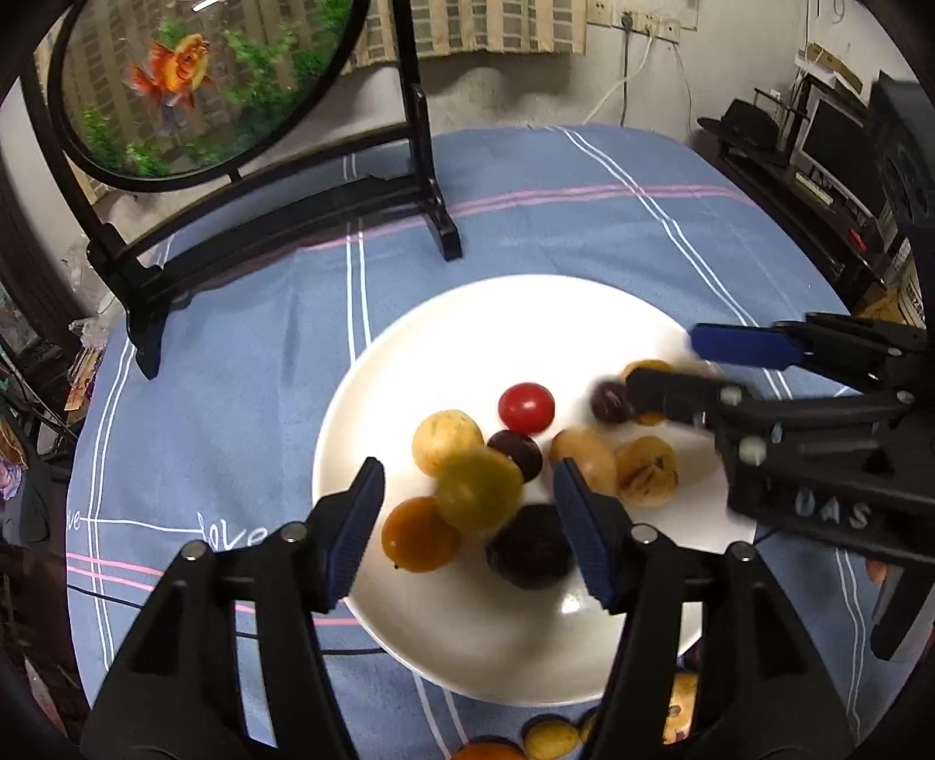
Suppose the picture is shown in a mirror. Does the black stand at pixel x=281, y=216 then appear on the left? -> no
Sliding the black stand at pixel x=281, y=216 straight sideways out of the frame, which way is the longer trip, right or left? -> right
